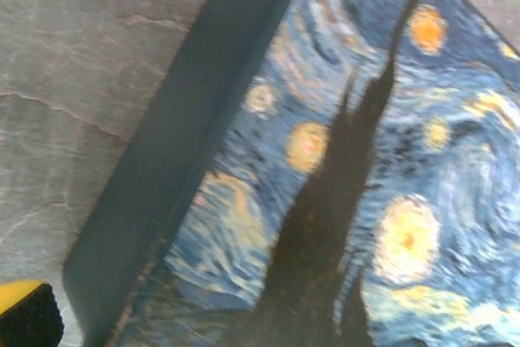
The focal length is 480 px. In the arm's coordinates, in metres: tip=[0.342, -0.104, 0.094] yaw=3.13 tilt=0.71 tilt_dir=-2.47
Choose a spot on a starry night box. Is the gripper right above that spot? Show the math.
Starry night box: at (344, 198)
Going straight down, the gripper lands at: (265, 288)
Offset right in the picture ≈ 0.022 m
Offset up in the picture ≈ 0.017 m
Picture right, in the arm's axes = (cos(yaw), sin(yaw)) = (cos(3.13), sin(3.13)) = (-1.000, 0.012)
Picture up, in the arm's axes = (-sin(yaw), cos(yaw)) = (-0.012, -1.000)
Move = offset right · picture right + offset up · picture up = 0.022 · (-1.000, 0.012) + 0.017 · (-0.012, -1.000) = (-0.022, -0.017) m
Goal = tip + move = (0.342, -0.104) + (-0.022, -0.017) = (0.320, -0.121) m
Distance to move = √((-0.022)² + (-0.017)²) = 0.028 m
Lined up (within 0.02 m)? 0.028 ≥ 0.02, so no
